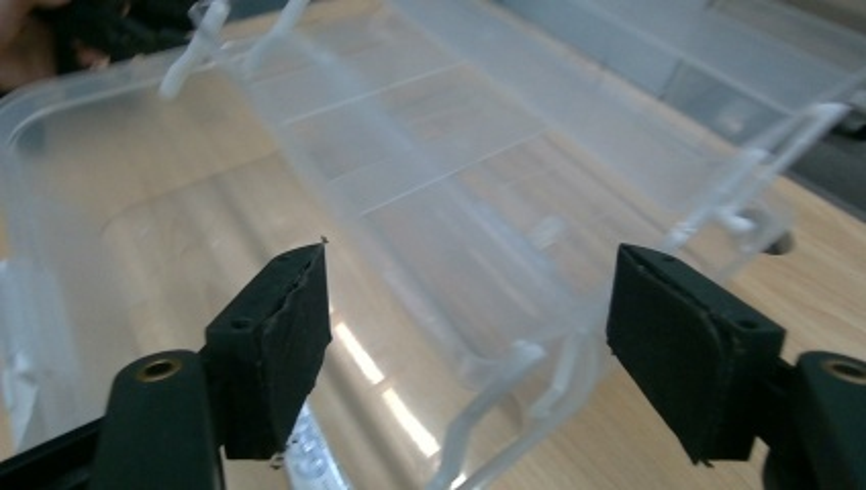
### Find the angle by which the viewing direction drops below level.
53 deg

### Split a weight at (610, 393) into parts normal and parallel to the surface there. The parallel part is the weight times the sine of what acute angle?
0 deg

